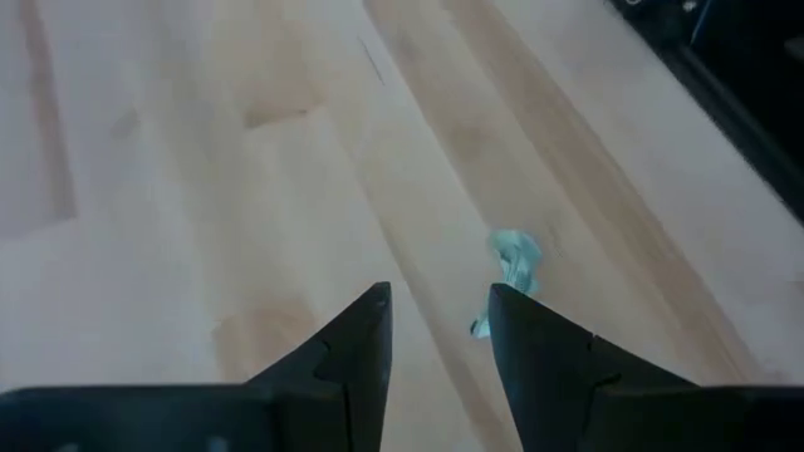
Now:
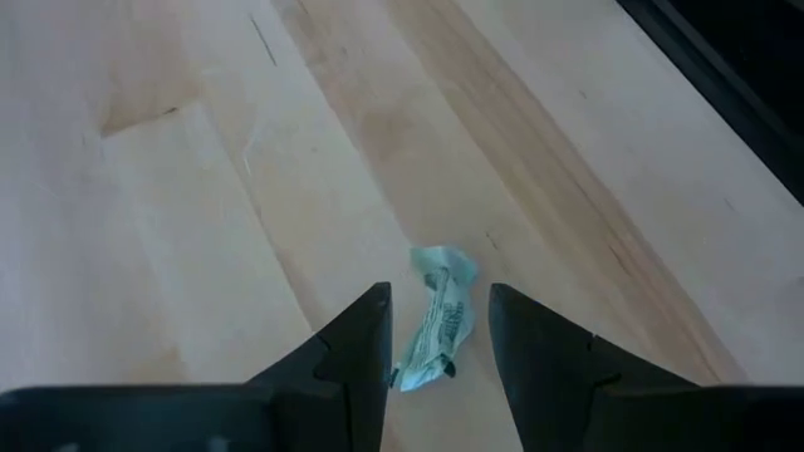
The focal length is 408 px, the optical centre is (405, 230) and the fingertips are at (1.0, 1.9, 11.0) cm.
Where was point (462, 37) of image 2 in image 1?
[528, 70]
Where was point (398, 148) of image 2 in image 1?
[478, 155]
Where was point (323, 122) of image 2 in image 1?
[419, 131]
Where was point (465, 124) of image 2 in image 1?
[530, 139]
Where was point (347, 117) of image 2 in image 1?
[438, 128]
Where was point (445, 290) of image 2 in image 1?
[518, 262]
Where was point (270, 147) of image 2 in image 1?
[378, 147]
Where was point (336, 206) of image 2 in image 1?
[429, 195]
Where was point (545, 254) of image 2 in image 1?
[593, 244]
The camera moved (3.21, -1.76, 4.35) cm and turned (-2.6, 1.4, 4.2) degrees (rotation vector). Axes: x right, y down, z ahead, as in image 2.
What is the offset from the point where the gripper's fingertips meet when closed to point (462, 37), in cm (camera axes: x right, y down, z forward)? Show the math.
Same point in image 1: (528, 70)
Lens distortion: small
Without the rotation = (528, 70) rotated by (2.6, -1.4, -4.2) degrees = (507, 41)
Parallax in x = 507 − 462 = 45 px
Pixels from centre = 507 − 405 = 102 px
Depth = (focal length × move right − pixels from centre × move ahead) ÷ parallax = (408 × 3.21 − 102 × 4.35) ÷ 45 = (1309.68 − 443.7) ÷ 45 = 865.98 ÷ 45 = 19.2 cm
Right of the camera = (x − centre x) × depth ÷ focal length = (462 − 405) × 19.2 ÷ 408 = 2.7 cm
Down from the camera = (y − centre y) × depth ÷ focal length = (37 − 230) × 19.2 ÷ 408 = -9.1 cm
Offset = (right, down, depth) − fingertips = (2.7, -9.1, 19.2) − (1.0, 1.9, 11.0) = (1.7, -11.0, 8.2) cm
Would closing now pinch that exact spot? no
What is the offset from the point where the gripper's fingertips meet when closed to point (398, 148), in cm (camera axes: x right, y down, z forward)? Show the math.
Same point in image 1: (478, 155)
Lens distortion: small
Without the rotation = (478, 155) rotated by (2.6, -1.4, -4.2) degrees = (462, 131)
Parallax in x = 462 − 398 = 64 px
Pixels from centre = 462 − 405 = 57 px
Depth = (focal length × move right − pixels from centre × move ahead) ÷ parallax = (408 × 3.21 − 57 × 4.35) ÷ 64 = (1309.68 − 247.95) ÷ 64 = 1061.73 ÷ 64 = 16.6 cm
Right of the camera = (x − centre x) × depth ÷ focal length = (398 − 405) × 16.6 ÷ 408 = -0.3 cm
Down from the camera = (y − centre y) × depth ÷ focal length = (148 − 230) × 16.6 ÷ 408 = -3.3 cm
Offset = (right, down, depth) − fingertips = (-0.3, -3.3, 16.6) − (1.0, 1.9, 11.0) = (-1.3, -5.2, 5.6) cm
Would closing now pinch that exact spot? no
